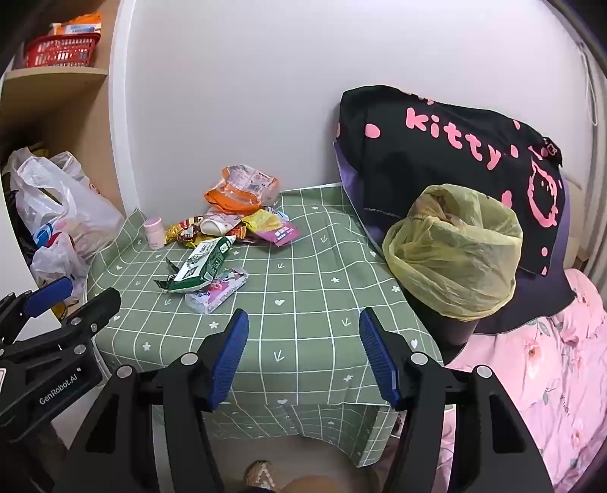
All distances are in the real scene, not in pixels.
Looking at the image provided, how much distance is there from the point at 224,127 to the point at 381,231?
42.9cm

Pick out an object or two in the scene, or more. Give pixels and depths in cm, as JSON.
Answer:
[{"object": "yellow bag", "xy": [452, 258], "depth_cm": 28.7}]

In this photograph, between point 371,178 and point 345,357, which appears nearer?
point 345,357

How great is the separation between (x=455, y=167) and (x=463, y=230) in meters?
0.238

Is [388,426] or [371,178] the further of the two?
[371,178]

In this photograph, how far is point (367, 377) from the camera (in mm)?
292

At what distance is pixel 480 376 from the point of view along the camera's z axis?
5.5 centimetres

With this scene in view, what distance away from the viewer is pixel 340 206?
53.4 centimetres

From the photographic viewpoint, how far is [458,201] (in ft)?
1.148

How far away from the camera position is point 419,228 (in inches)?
13.02

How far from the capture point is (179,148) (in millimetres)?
483

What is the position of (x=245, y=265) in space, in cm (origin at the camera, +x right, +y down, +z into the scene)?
(-11.1, 2.0, 43.6)

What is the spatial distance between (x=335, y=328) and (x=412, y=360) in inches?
9.61

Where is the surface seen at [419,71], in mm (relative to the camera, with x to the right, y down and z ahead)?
(298, -472, 410)

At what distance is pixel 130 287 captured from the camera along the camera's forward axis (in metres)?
0.367

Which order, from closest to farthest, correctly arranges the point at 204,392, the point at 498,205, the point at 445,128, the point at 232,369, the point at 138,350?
the point at 204,392 → the point at 232,369 → the point at 138,350 → the point at 498,205 → the point at 445,128

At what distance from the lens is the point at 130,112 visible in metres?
0.398

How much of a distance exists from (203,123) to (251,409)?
0.625m
